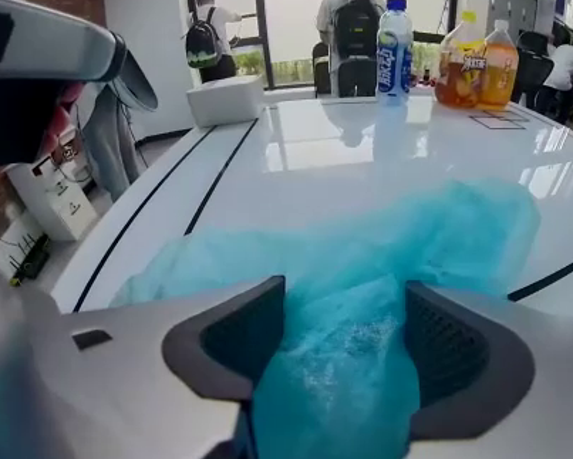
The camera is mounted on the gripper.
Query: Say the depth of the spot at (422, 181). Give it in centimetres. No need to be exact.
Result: 17 cm
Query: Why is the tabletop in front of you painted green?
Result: It isn't green; it's white.
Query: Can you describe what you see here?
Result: My gripper is holding a thin, crumpled teal sheet over a glossy white table with black lines, with drink bottles and a white box at the far side and people near windows behind.
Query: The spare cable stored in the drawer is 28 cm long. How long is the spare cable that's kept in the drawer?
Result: The spare cable is 28 cm long.
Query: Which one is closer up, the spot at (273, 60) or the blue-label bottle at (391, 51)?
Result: The blue-label bottle at (391, 51)
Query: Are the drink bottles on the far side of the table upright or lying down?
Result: The bottles are standing upright.
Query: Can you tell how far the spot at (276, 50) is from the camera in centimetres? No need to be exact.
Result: 222 cm
